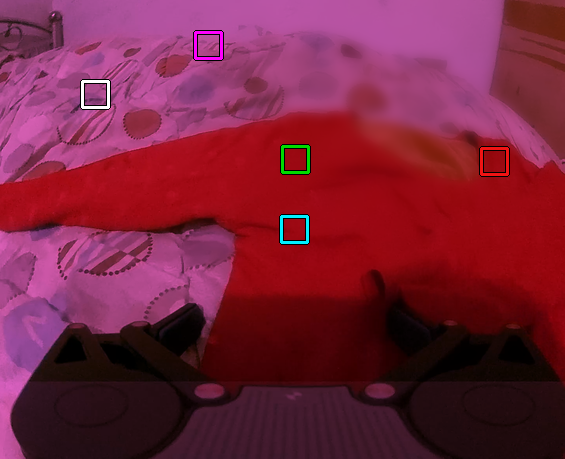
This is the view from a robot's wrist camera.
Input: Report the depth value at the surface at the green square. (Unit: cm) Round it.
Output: 24 centimeters
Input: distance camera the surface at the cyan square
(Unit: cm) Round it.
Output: 18 centimeters
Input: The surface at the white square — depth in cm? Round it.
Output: 36 centimeters
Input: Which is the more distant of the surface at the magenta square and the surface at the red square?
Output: the surface at the magenta square
